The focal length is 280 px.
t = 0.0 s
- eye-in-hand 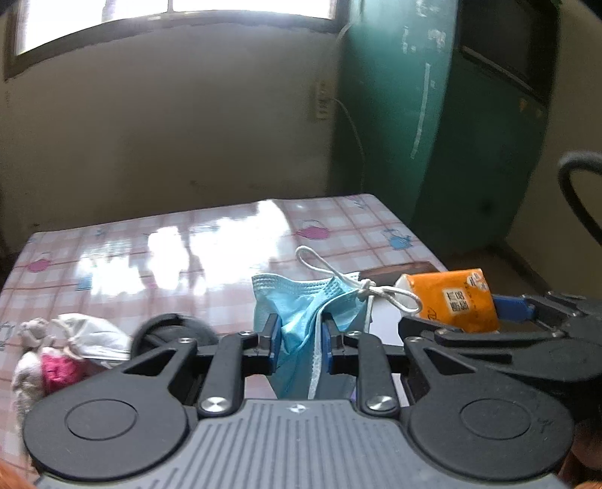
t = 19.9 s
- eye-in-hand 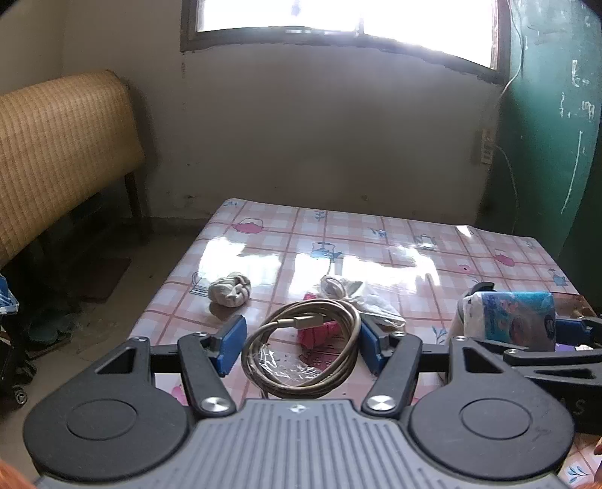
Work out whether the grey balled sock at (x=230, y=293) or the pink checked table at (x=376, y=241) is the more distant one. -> The pink checked table is further away.
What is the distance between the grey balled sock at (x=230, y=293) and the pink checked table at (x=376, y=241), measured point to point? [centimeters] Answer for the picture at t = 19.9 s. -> Looks like 31.7 centimeters.
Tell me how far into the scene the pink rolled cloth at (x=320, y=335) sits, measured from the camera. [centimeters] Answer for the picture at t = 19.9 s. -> It's 32.8 centimeters away.
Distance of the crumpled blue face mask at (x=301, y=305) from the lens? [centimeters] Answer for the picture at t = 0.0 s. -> Its depth is about 14.7 centimeters.
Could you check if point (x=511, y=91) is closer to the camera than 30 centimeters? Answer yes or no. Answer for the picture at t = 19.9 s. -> no
